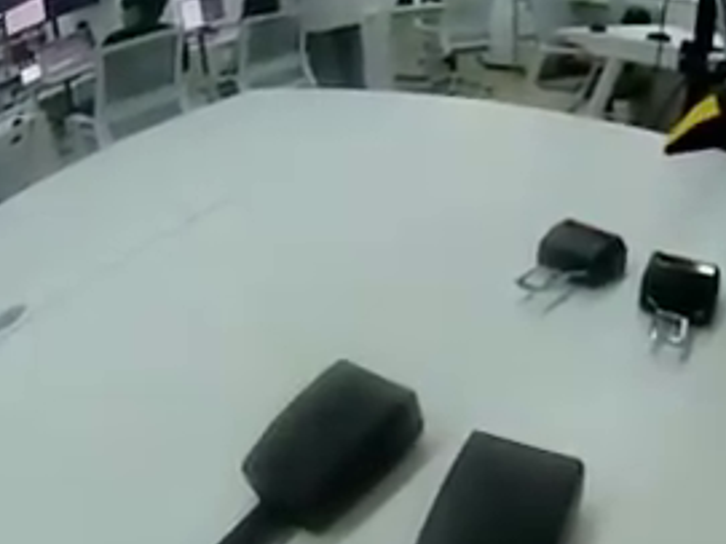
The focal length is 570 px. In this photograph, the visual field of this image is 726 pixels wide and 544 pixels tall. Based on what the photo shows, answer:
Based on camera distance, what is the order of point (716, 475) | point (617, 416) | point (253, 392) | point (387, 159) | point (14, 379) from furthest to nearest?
point (387, 159)
point (14, 379)
point (253, 392)
point (617, 416)
point (716, 475)

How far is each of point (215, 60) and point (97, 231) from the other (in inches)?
110.37

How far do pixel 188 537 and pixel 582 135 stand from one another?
60.5 centimetres

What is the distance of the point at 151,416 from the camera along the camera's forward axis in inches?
11.57

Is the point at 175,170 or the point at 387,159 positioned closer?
the point at 387,159

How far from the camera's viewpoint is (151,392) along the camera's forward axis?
1.023 feet

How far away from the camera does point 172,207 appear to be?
571 mm

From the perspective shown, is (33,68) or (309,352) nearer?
(309,352)

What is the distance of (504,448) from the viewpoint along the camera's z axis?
204 mm

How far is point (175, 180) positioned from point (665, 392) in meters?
0.574

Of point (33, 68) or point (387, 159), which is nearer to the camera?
point (387, 159)

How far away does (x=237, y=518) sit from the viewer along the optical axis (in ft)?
0.748

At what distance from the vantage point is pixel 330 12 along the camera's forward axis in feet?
10.644

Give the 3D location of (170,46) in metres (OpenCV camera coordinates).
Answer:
(-0.756, -0.890, 1.997)

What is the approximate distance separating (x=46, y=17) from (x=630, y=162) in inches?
185.12

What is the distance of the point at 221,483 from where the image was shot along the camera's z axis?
0.811ft

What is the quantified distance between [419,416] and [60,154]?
2614 millimetres

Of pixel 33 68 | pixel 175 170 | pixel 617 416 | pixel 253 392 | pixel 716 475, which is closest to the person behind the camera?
pixel 716 475

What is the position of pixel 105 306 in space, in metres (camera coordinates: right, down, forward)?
(-0.201, 0.018, 0.412)

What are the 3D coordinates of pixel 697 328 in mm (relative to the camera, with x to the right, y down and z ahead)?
(198, 27, 296)

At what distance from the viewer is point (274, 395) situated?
11.60 inches

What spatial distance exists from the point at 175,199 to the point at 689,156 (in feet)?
1.867

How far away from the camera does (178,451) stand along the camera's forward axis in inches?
10.54
